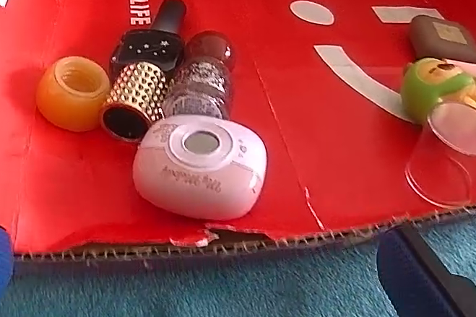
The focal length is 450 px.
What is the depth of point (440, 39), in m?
0.25
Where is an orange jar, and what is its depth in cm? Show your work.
Pixel: (74, 95)
Edge pixels: (40, 80), (107, 106)
Size in the image = sqrt((107 - 40)^2 + (106 - 80)^2) = 72 px
Real size: about 3.3 cm
Distance = focal length * real size / size in the image = 450 * 3.3 / 72 = 20.6 cm
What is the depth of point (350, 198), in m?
0.18
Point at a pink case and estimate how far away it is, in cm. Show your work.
Pixel: (200, 171)
Edge pixels: (137, 151), (263, 183)
Size in the image = sqrt((263 - 137)^2 + (183 - 151)^2) = 130 px
Real size: about 5.0 cm
Distance = focal length * real size / size in the image = 450 * 5.0 / 130 = 17.3 cm
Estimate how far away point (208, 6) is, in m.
0.29
